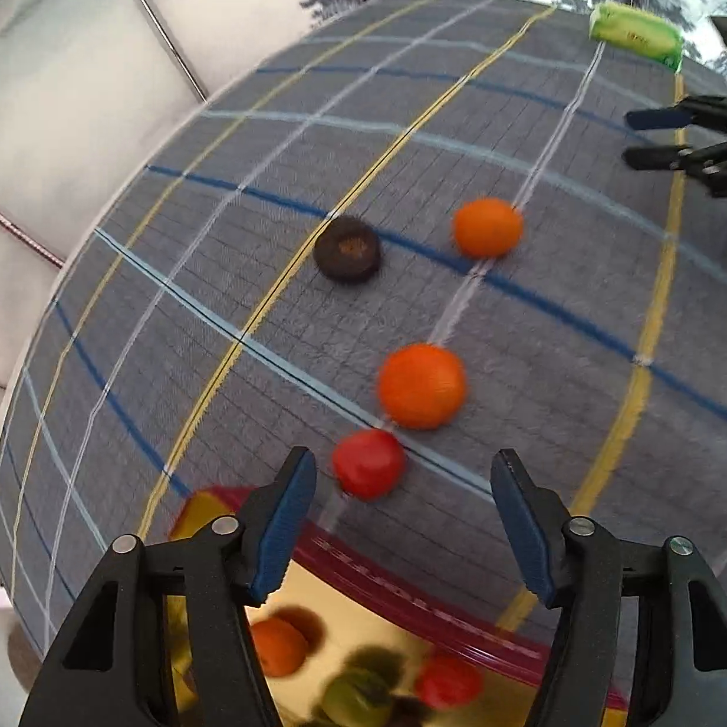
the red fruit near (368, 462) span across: 0.036 m
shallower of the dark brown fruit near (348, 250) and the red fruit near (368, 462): The red fruit
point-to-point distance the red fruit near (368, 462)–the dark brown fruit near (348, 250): 0.121 m
